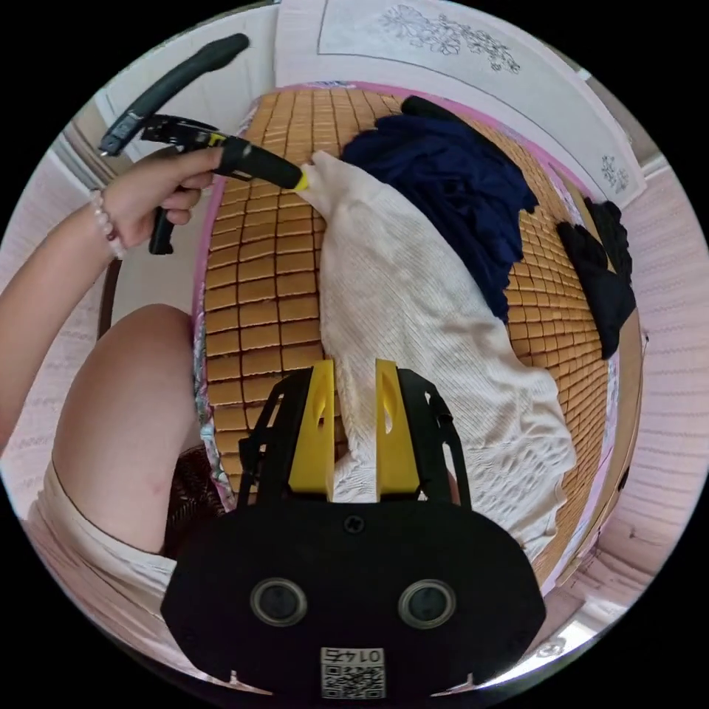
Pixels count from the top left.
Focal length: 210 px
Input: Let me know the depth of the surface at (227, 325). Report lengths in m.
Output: Roughly 0.184 metres from the viewpoint.
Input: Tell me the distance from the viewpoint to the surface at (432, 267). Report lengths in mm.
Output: It's about 177 millimetres away.
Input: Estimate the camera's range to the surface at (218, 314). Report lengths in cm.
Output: About 18.3 centimetres from the camera.
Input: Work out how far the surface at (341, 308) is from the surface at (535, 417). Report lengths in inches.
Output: Approximately 11.2 inches.
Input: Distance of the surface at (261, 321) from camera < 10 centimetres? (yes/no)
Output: No
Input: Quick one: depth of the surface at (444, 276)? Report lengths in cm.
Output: About 17.9 centimetres from the camera.
